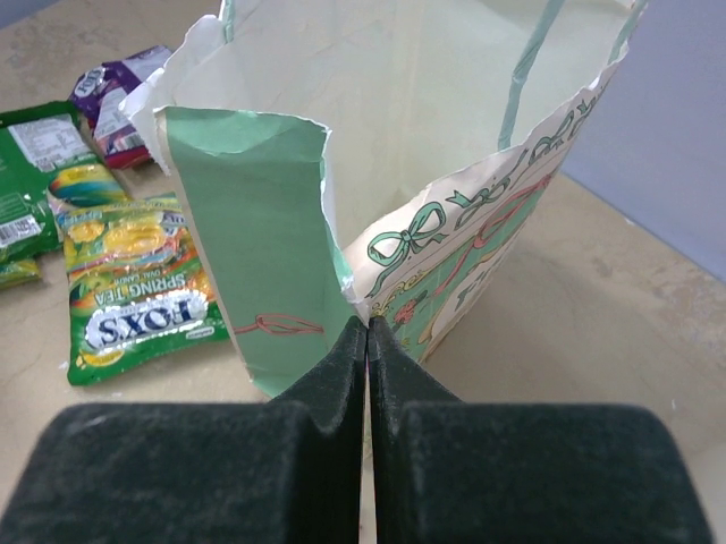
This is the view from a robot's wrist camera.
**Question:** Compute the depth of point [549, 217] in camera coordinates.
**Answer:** 45.8 centimetres.

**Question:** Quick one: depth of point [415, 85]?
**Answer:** 29.8 centimetres.

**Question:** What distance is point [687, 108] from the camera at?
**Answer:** 37.4 centimetres.

